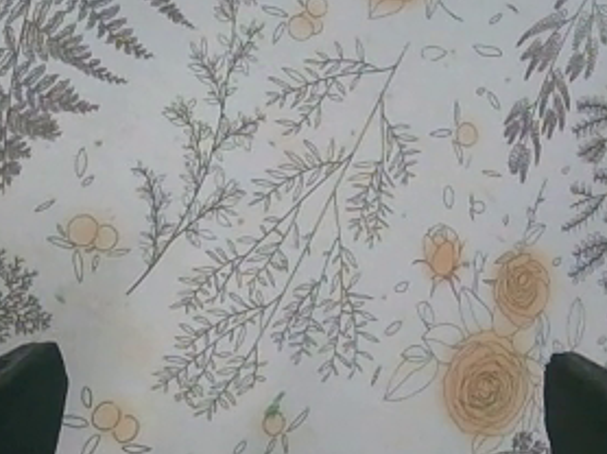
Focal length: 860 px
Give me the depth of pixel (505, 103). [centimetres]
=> 33.9
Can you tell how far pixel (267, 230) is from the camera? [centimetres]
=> 30.1
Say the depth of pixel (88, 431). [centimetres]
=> 27.5
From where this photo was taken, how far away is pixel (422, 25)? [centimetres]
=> 32.7
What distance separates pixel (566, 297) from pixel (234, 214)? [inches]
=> 5.7
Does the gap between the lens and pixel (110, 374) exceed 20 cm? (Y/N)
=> Y
